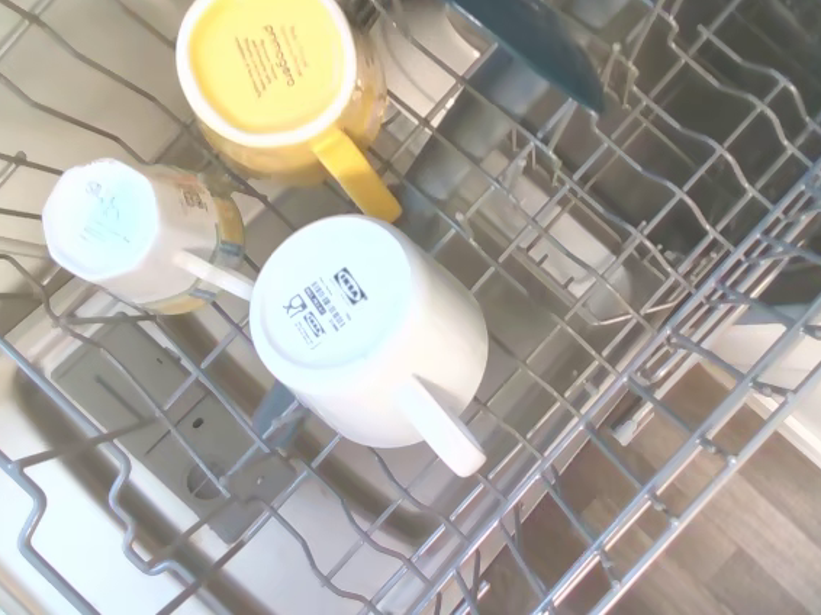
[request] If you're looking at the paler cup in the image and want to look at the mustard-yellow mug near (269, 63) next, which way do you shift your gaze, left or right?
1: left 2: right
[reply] 2
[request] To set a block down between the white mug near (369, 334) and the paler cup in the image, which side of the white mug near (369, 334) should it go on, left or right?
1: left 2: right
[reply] 1
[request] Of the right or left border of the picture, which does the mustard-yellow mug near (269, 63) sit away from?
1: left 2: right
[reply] 2
